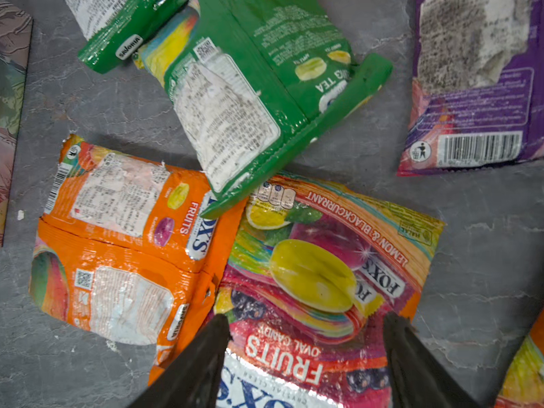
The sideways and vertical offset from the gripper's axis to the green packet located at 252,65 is 3 cm to the left and 9 cm up.
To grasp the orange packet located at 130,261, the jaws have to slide left.
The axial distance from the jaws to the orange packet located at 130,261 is 6 cm.
